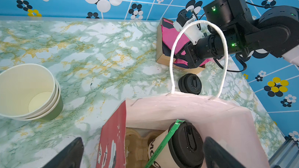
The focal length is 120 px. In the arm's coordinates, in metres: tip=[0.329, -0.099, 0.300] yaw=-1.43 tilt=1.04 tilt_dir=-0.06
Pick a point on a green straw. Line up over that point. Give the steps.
Green straw: pixel (159, 147)
Where the gripper would land: (105, 149)
Error right in the picture ≈ 0.091 m
Error up in the picture ≈ 0.002 m
Picture right, in the arm's axes = (cos(yaw), sin(yaw)) = (cos(-1.43), sin(-1.43)) = (0.140, -0.990)
Picture up, in the arm's axes = (-sin(yaw), cos(yaw)) = (0.990, 0.140)
Move = error right · picture right + error up · picture up = 0.091 · (0.140, -0.990) + 0.002 · (0.990, 0.140) = (0.015, -0.090) m
Target = tip + move = (0.329, -0.099) + (0.015, -0.090) = (0.344, -0.189) m
Length of the move = √(0.015² + (-0.090)²) = 0.091 m
Lined up already (within 0.02 m)? 0.091 ≥ 0.02, so no
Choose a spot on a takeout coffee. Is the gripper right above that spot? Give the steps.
Takeout coffee: pixel (174, 147)
Where the gripper would land: (105, 149)
Error right in the picture ≈ 0.113 m
Error up in the picture ≈ 0.001 m
Picture right, in the arm's axes = (cos(yaw), sin(yaw)) = (cos(-1.43), sin(-1.43)) = (0.140, -0.990)
Picture up, in the arm's axes = (-sin(yaw), cos(yaw)) = (0.990, 0.140)
Move = error right · picture right + error up · picture up = 0.113 · (0.140, -0.990) + 0.001 · (0.990, 0.140) = (0.017, -0.112) m
Target = tip + move = (0.329, -0.099) + (0.017, -0.112) = (0.346, -0.211) m
Length of the move = √(0.017² + (-0.112)²) = 0.113 m
Lined up (within 0.02 m)? 0.113 ≥ 0.02, so no
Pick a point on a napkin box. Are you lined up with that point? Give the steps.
Napkin box: pixel (160, 54)
Where the gripper would land: (105, 149)
Error right in the picture ≈ 0.159 m
Error up in the picture ≈ 0.297 m
Picture right, in the arm's axes = (cos(yaw), sin(yaw)) = (cos(-1.43), sin(-1.43)) = (0.140, -0.990)
Picture up, in the arm's axes = (-sin(yaw), cos(yaw)) = (0.990, 0.140)
Move = error right · picture right + error up · picture up = 0.159 · (0.140, -0.990) + 0.297 · (0.990, 0.140) = (0.316, -0.116) m
Target = tip + move = (0.329, -0.099) + (0.316, -0.116) = (0.645, -0.215) m
Length of the move = √(0.316² + (-0.116)²) = 0.337 m
Lined up (within 0.02 m)? 0.337 ≥ 0.02, so no
